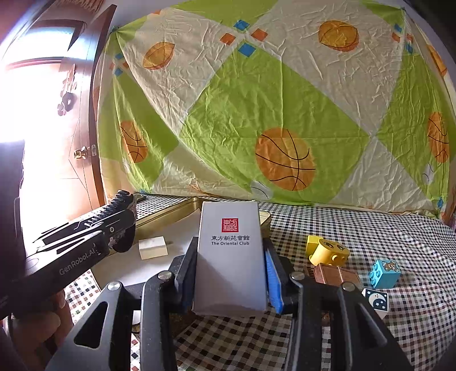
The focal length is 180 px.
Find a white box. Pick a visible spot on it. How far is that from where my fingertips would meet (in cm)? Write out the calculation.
Where the fingertips would meet: at (231, 244), depth ≈ 12.9 cm
White box: at (230, 278), depth ≈ 9.0 cm
Ahead = object depth − fingertip depth = 9.0 − 12.9 = -3.9 cm
Right of the fingertips ≈ -0.1 cm
Down from the fingertips ≈ 0.9 cm
Distance = √(ahead² + right² + down²) = √((-3.9)² + (-0.1)² + 0.9²) = 4.0 cm
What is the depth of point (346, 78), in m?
0.287
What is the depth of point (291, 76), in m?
0.334
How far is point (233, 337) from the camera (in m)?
0.137
